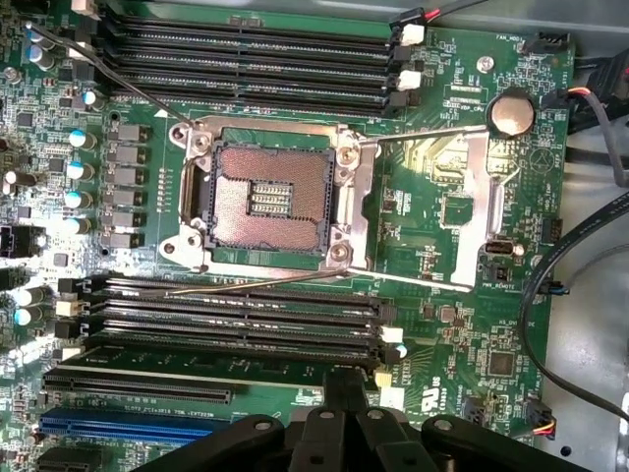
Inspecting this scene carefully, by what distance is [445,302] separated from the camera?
192 millimetres

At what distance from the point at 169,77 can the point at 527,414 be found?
24.3 centimetres

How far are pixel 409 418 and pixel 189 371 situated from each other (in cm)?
11.0

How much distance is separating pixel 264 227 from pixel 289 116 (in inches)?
2.20

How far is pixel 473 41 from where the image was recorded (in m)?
0.188

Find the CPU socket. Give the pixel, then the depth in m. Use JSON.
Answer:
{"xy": [267, 197], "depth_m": 0.188}

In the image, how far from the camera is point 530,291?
14.6 cm

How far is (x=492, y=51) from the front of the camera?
18.9 cm

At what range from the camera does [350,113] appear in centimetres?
18.8

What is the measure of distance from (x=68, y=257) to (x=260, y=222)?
0.098m

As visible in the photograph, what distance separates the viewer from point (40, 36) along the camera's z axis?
17.9cm

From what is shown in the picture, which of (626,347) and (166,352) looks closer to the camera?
(166,352)

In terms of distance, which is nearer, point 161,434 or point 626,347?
point 161,434

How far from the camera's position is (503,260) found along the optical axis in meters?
0.191

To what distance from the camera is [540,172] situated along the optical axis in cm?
19.1

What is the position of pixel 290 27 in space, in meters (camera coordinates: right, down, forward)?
(-0.011, -0.104, 0.186)

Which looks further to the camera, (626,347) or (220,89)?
(626,347)

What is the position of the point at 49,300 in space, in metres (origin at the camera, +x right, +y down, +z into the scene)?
(-0.131, 0.030, 0.190)
